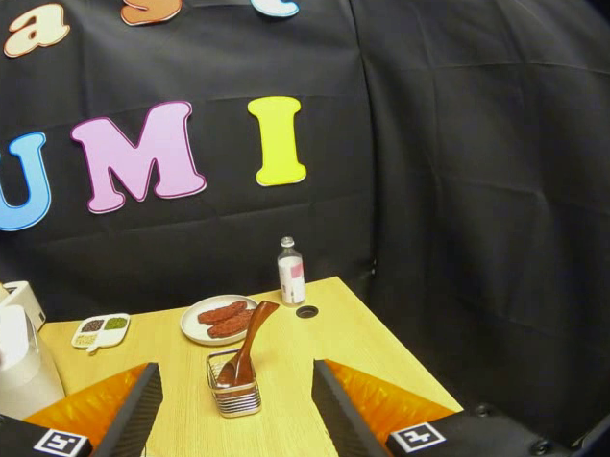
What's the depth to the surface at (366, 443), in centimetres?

7.4 centimetres

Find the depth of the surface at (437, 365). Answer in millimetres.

885 millimetres

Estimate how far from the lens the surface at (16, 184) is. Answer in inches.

23.5 inches

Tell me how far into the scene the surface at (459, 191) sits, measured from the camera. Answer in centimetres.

79.8 centimetres

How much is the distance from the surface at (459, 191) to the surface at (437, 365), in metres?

0.628 metres

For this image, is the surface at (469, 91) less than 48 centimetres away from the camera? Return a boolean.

false

